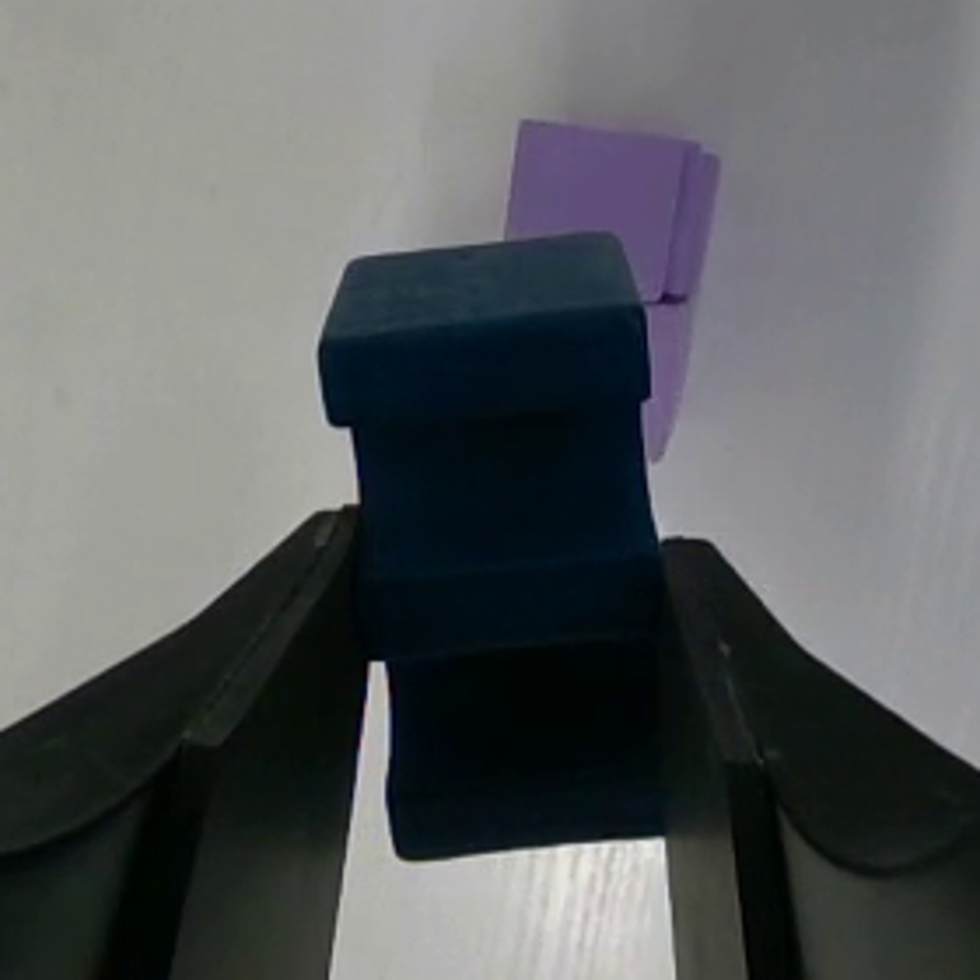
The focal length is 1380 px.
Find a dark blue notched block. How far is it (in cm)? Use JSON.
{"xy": [484, 327], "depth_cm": 12.6}
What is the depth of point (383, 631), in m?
0.134
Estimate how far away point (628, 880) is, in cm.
32.6
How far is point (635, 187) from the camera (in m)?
0.250
